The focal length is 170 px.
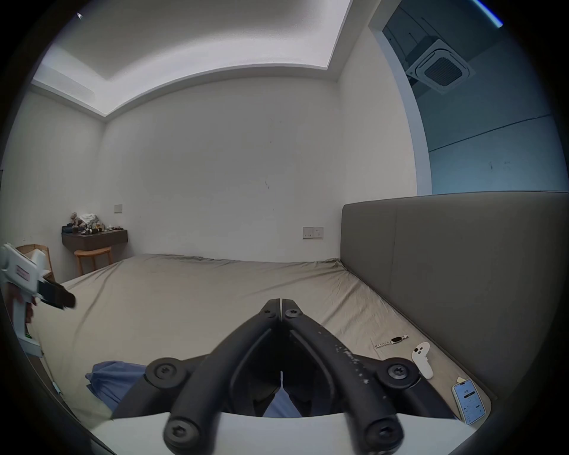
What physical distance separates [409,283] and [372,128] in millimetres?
943

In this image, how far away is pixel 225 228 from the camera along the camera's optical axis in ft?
4.588

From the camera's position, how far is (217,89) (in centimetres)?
127.4

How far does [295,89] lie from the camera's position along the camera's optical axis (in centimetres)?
130.5

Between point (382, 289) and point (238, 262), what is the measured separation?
1.109m

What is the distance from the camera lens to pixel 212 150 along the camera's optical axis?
4.386 feet

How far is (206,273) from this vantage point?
41.99 inches

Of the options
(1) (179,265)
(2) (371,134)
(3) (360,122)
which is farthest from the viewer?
(1) (179,265)

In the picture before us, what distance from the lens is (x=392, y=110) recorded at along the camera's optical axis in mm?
638

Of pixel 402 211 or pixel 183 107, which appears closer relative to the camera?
pixel 402 211

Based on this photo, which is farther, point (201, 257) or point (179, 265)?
point (201, 257)

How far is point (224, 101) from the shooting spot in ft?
4.244

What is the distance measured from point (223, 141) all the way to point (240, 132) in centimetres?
17.3

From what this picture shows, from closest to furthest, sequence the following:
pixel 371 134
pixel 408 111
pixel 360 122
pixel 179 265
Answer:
pixel 408 111 < pixel 371 134 < pixel 360 122 < pixel 179 265

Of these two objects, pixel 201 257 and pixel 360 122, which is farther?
pixel 201 257

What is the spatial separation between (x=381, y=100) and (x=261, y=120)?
1.033m

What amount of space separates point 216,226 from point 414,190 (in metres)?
1.426

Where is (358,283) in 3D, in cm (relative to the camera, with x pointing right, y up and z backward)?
(45.2, -34.3, -93.9)

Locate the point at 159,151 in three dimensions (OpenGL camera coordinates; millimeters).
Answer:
(-1295, 788, -1309)

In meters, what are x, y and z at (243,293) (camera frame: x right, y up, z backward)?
(-0.218, -0.347, -0.837)

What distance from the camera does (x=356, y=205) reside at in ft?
3.541

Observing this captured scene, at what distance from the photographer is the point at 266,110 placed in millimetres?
1319

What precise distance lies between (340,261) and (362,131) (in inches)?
41.78
